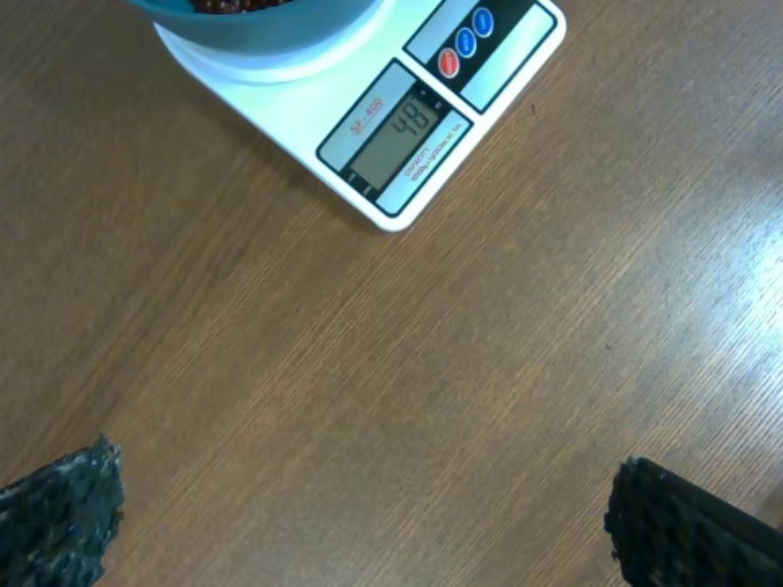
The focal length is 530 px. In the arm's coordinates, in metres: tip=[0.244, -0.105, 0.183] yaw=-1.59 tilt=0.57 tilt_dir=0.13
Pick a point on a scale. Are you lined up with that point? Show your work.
Scale: pixel (379, 103)
Spot straight below the gripper: (406, 394)
Error right in the image ≈ -0.014 m
Error up in the image ≈ 0.155 m
Image right, in the arm's axes = (cos(yaw), sin(yaw)) = (cos(-1.59), sin(-1.59)) = (-0.019, -1.000)
Image up, in the arm's axes = (-sin(yaw), cos(yaw)) = (1.000, -0.019)
Move = error right × image right + error up × image up = -0.014 × (-0.019, -1.000) + 0.155 × (1.000, -0.019) = (0.155, 0.011) m
Goal = tip + move = (0.244, -0.105) + (0.155, 0.011) = (0.399, -0.094) m
Distance to move = √(0.155² + 0.011²) = 0.155 m
Lined up (within 0.02 m)? 0.155 ≥ 0.02, so no
